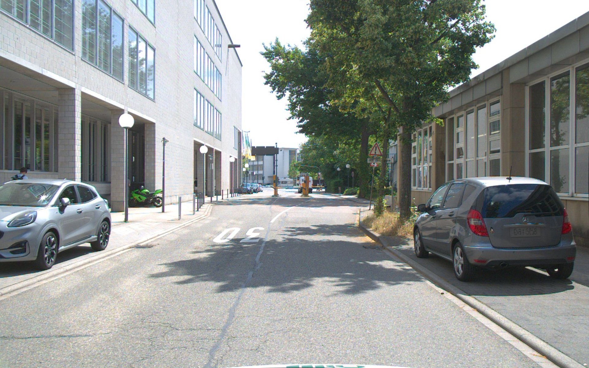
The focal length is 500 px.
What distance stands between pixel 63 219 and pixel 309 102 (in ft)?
129

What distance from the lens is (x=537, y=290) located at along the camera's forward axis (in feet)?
23.0

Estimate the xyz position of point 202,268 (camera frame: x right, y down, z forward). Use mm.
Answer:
(-1755, 1505, 8964)

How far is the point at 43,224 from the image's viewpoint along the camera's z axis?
8561 millimetres

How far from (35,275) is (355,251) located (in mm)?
6568

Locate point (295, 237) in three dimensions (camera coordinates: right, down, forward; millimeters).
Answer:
(-116, 1527, 14116)

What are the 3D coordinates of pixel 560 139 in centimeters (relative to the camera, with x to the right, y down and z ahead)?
(682, -103, 1294)

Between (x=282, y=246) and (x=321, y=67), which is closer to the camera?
(x=282, y=246)

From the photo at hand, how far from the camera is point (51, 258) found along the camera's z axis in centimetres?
866

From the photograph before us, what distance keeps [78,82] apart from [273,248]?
457 inches

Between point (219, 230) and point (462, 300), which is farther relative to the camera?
point (219, 230)

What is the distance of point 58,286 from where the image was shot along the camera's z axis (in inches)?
300

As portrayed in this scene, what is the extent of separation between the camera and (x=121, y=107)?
2355 cm

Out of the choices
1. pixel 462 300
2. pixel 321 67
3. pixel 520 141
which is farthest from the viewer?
pixel 321 67

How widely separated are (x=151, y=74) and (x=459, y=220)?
2504 centimetres

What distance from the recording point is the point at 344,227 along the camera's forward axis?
58.2 ft

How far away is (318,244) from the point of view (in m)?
12.7

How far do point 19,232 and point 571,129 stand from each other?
1211 centimetres

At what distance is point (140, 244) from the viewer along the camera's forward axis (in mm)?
12980

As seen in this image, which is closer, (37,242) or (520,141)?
(37,242)

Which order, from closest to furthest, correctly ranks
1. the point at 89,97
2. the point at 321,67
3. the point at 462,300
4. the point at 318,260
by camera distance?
1. the point at 462,300
2. the point at 318,260
3. the point at 321,67
4. the point at 89,97

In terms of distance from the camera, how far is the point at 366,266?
30.8 feet

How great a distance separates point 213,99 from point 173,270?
4290cm
